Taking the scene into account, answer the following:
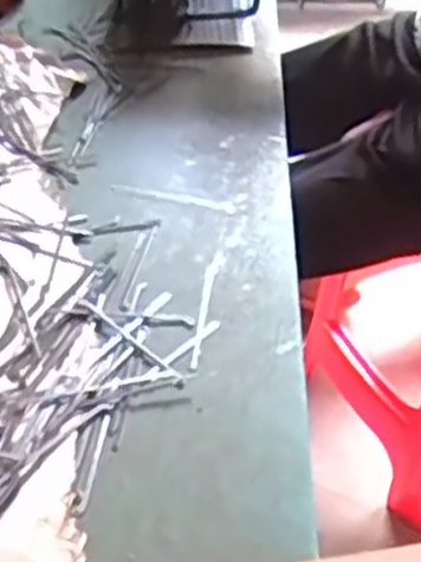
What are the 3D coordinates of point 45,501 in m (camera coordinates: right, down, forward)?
(-0.098, 0.131, 0.533)

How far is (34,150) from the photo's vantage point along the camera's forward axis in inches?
32.60

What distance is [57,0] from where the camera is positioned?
1087mm

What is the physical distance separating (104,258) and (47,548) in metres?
0.273

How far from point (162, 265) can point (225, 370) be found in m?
0.117

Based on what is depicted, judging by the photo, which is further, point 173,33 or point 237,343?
point 173,33

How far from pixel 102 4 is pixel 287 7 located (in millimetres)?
1589

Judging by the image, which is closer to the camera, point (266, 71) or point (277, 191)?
point (277, 191)

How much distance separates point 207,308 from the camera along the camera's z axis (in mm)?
675

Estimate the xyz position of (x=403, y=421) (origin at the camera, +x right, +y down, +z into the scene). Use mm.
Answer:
(261, 190, 1234)

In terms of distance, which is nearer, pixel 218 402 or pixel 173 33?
pixel 218 402

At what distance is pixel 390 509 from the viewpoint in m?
1.274

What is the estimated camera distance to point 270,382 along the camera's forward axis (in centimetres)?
62.4

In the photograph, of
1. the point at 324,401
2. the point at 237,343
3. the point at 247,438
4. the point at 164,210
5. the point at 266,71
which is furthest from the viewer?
the point at 324,401

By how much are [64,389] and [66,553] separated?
131mm

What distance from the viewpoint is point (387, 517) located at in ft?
4.164

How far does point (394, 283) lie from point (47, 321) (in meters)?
0.947

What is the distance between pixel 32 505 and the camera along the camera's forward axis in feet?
1.736

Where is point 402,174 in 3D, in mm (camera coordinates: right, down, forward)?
(203, -113, 961)

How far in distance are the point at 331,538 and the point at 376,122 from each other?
22.33 inches

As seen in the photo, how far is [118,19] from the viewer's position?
1020 millimetres

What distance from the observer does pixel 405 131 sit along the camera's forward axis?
1.103m

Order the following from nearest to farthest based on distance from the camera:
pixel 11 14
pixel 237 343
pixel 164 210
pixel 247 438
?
pixel 247 438 < pixel 237 343 < pixel 164 210 < pixel 11 14
